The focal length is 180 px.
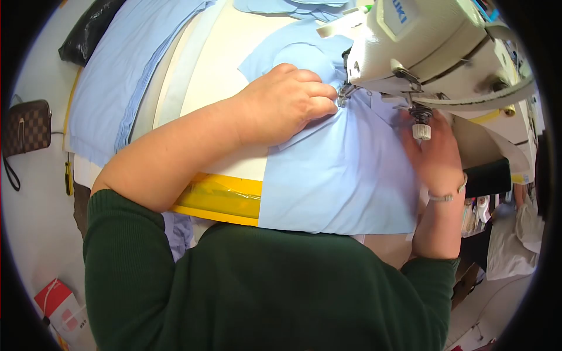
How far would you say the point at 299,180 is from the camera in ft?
0.782

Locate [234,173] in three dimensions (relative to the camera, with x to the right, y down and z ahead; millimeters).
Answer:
(-56, -2, 237)

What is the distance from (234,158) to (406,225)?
310 mm

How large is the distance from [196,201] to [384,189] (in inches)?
11.06

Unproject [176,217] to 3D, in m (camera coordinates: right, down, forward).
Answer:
(-0.308, 0.132, 0.484)

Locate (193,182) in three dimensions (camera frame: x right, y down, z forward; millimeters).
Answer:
(-117, 11, 236)

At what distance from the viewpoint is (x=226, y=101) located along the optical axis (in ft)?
0.573

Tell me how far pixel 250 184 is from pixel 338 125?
5.73 inches

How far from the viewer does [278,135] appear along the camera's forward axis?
0.614ft

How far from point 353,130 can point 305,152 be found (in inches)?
3.11

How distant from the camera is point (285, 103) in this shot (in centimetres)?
17.2

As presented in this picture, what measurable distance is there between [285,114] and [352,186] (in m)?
0.141

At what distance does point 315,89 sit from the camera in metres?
0.185

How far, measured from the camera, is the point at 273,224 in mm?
240

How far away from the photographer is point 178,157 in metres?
0.159

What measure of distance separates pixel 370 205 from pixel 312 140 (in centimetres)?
13.1

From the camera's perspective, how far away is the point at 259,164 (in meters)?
0.238

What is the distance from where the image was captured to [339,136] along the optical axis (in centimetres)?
23.4
